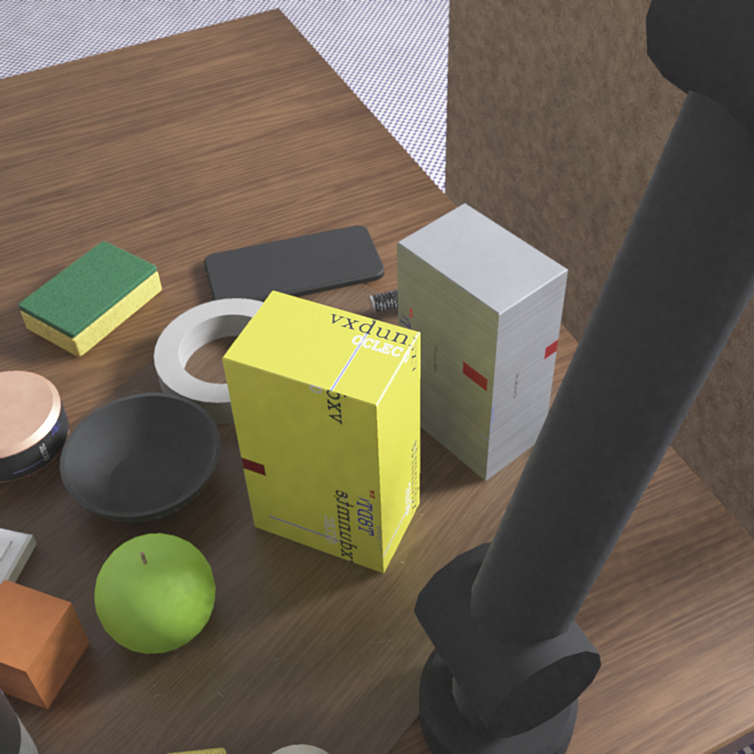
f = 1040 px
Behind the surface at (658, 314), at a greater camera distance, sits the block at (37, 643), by 21.7 centimeters.
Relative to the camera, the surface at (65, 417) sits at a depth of 77.1 centimeters.
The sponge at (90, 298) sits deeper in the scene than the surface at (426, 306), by 16.4 centimeters.
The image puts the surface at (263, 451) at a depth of 64.7 centimeters.
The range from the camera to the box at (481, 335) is 64.8 centimeters.
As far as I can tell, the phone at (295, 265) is 89.4 centimeters from the camera.
